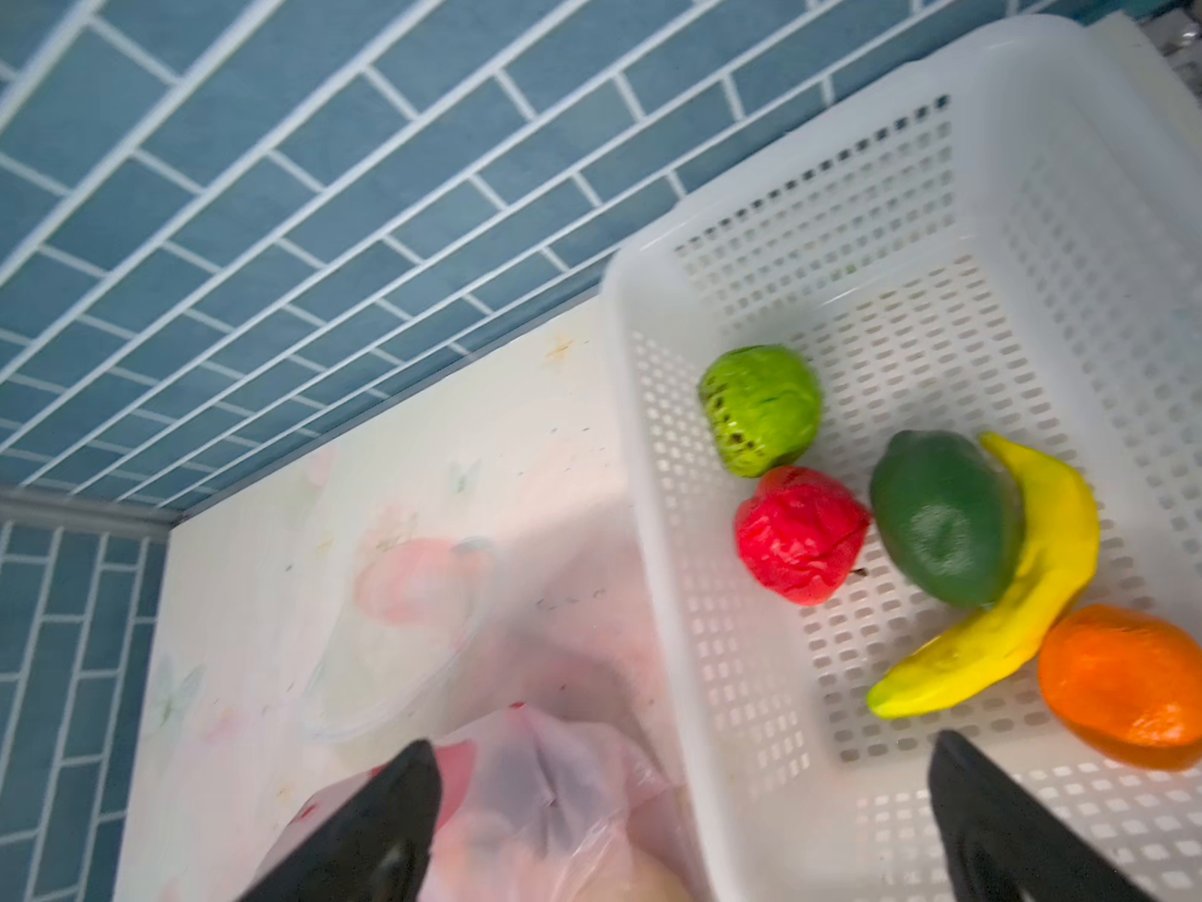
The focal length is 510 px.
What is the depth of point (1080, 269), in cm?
25.7
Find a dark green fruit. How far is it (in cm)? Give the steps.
Position in the image: (946, 519)
Edge pixels: (911, 582), (984, 450)
Span in pixels = √((984 - 911)² + (582 - 450)²) = 151 px
True span ≈ 7.1 cm
Depth = focal length × true span / span in pixels = 510 × 7.1 / 151 = 24.0 cm
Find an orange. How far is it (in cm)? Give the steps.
Position in the image: (1129, 687)
Edge pixels: (1105, 755), (1159, 618)
Span in pixels = √((1159 - 1105)² + (755 - 618)²) = 147 px
True span ≈ 5.8 cm
Depth = focal length × true span / span in pixels = 510 × 5.8 / 147 = 20.1 cm
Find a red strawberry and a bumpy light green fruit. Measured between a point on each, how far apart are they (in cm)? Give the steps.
Red strawberry: at (800, 535), depth ≈ 26.5 cm
Bumpy light green fruit: at (761, 410), depth ≈ 29.0 cm
Gap across the image ≈ 6.5 cm
Depth gap = 29.0 - 26.5 = 2.5 cm
Total distance = √(gap across the image² + depth gap²) = √(6.5² + 2.5²) = 7.0 cm
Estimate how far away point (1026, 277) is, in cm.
30.0
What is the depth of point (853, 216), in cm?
31.6
